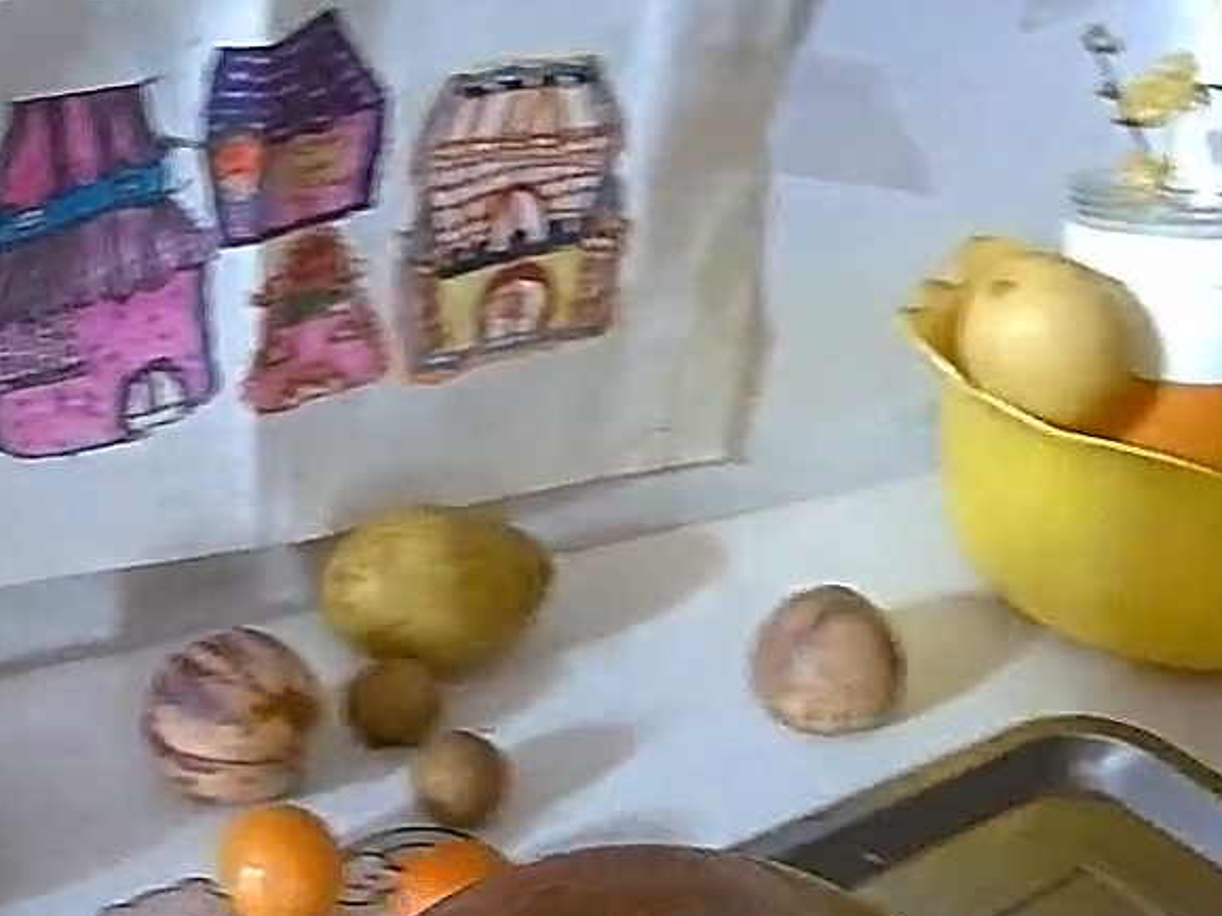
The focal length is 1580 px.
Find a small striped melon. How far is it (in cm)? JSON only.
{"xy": [239, 720], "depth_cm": 42.2}
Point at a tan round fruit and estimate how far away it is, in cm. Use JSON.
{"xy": [824, 657], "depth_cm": 48.2}
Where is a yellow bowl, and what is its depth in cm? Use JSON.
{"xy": [1189, 547], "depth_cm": 48.1}
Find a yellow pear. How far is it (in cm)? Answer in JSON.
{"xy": [433, 583], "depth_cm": 48.2}
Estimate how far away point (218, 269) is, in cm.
45.5
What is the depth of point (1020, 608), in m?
0.548
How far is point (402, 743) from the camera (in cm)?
47.5
